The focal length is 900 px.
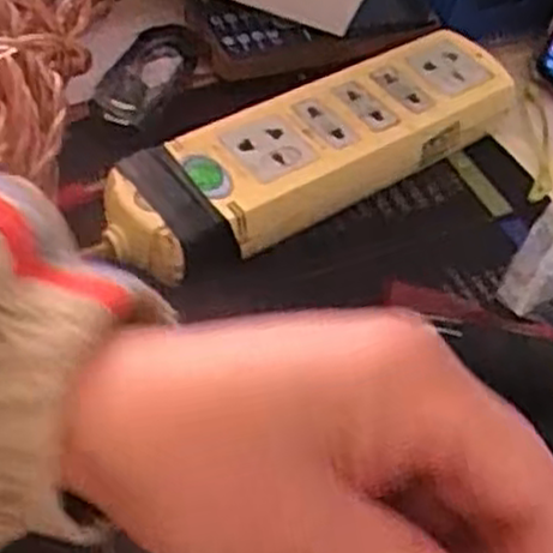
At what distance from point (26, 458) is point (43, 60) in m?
0.249

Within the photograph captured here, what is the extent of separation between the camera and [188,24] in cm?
45.6

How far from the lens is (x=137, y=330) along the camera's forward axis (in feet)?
0.724

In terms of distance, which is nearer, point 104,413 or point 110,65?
point 104,413

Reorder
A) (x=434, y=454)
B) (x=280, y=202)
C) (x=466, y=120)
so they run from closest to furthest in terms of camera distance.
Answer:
(x=434, y=454), (x=280, y=202), (x=466, y=120)

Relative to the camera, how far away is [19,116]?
14.23 inches

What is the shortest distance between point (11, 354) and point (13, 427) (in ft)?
0.055

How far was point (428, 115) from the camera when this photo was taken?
1.362 ft

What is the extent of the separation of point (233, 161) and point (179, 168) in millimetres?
25

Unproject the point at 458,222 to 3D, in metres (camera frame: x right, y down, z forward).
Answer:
(0.087, -0.026, 0.430)

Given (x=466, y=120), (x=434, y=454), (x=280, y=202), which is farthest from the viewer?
(x=466, y=120)

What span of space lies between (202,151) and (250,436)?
0.205 m

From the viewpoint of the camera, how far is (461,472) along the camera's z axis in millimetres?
205

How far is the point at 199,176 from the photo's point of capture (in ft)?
1.238

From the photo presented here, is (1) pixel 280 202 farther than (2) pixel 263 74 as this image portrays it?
No

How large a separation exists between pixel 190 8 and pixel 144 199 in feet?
0.449

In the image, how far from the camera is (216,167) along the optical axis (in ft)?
1.245

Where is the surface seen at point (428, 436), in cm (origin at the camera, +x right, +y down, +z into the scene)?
(3.3, 3.4, 20.1)

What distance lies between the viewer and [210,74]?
452mm

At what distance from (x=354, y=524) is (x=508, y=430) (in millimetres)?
40

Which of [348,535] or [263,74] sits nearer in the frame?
[348,535]

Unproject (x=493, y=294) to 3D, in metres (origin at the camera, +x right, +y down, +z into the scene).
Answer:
(0.095, 0.008, 0.400)

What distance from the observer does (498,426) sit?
204 millimetres
